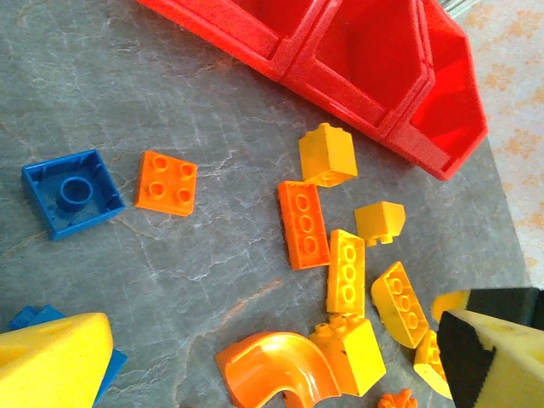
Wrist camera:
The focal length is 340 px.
how far is it the orange arch near (280,365) to the orange square plate near (167,182)
Answer:
12.9cm
Verify: width of the orange square plate near (167,182) > 8cm? (yes/no)
Answer:
No
Would you say the upturned blue brick near (72,191) or the orange square plate near (167,182) is farther from the camera?
Answer:
The orange square plate
